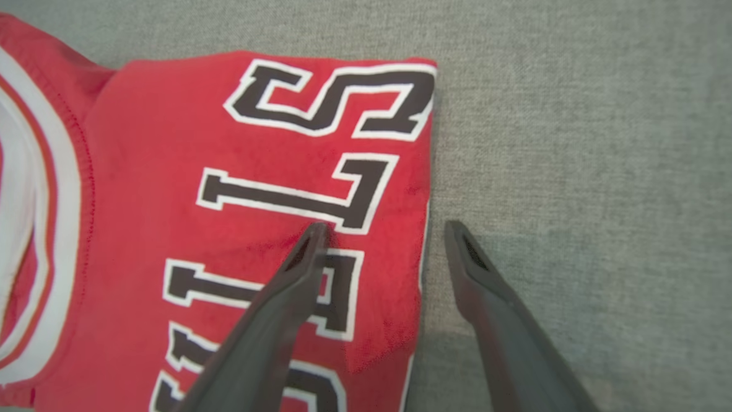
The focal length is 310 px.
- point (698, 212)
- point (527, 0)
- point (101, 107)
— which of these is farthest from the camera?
point (101, 107)

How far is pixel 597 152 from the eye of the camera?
0.088 metres

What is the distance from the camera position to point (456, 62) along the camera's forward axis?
0.341ft

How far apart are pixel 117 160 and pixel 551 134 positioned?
161 mm

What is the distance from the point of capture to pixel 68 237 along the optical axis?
0.126m

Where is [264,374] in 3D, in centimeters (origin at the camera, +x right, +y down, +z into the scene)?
(-2.1, 3.5, 6.3)

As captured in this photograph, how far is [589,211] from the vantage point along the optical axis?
8.7cm

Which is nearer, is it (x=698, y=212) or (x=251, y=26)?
(x=698, y=212)

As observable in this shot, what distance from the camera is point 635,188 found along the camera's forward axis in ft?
0.276

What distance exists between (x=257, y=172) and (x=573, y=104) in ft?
0.342

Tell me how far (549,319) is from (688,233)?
0.045 m

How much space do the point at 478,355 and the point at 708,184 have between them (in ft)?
0.268

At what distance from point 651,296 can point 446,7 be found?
11.3cm

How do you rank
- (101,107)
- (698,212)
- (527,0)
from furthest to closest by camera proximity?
(101,107) > (527,0) > (698,212)

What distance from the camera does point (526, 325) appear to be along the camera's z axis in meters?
0.065

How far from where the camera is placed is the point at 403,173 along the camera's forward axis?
0.095 m

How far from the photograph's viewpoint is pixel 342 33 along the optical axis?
0.120 m

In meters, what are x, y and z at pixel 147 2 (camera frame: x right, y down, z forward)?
(-0.119, -0.111, 0.164)

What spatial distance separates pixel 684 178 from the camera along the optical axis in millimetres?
81

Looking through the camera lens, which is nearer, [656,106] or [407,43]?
[656,106]

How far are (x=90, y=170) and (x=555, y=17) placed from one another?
18.5 cm

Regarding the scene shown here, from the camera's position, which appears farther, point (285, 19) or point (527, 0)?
point (285, 19)

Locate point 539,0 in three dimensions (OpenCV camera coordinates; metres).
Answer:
(0.059, -0.069, 0.099)
